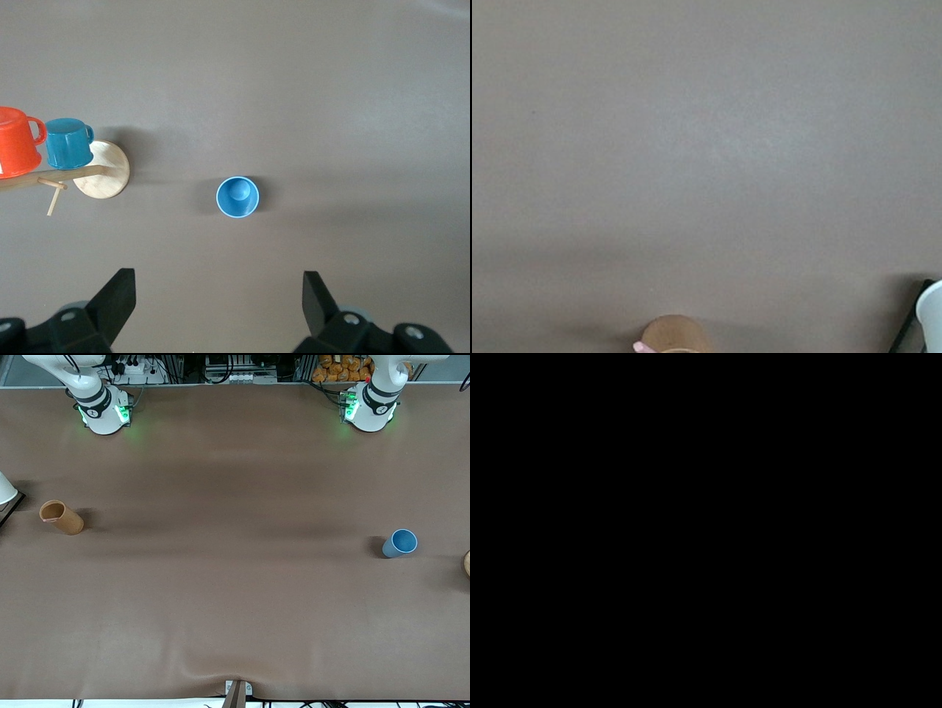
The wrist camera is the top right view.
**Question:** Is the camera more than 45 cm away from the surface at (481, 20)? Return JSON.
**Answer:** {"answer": true}

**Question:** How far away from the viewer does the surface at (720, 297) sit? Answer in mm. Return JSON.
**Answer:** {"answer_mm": 609}

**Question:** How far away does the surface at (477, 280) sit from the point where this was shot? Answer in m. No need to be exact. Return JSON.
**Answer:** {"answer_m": 0.58}

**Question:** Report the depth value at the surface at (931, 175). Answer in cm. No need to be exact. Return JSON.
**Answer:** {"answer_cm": 63}

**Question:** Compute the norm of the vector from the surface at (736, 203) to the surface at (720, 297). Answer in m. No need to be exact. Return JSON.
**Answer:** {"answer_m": 0.11}

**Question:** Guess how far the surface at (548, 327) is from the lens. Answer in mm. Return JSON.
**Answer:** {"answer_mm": 589}

